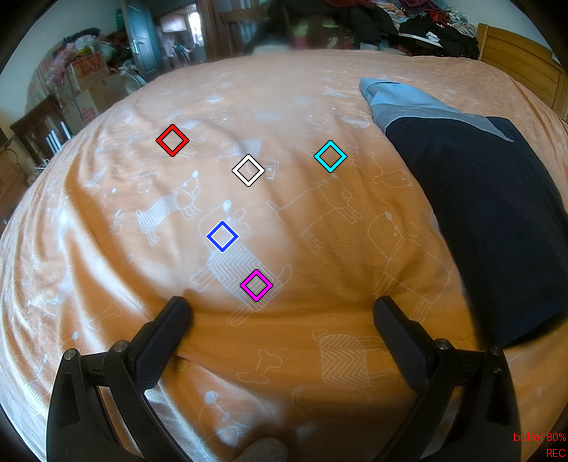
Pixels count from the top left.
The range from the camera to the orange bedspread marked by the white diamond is 14.7cm.
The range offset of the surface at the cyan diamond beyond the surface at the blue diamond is 4.0cm.
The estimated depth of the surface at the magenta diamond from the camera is 10.1cm.
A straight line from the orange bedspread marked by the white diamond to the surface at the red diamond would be 12.8cm long.
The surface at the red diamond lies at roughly 20.2cm from the camera.
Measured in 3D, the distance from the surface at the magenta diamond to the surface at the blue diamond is 3.5cm.
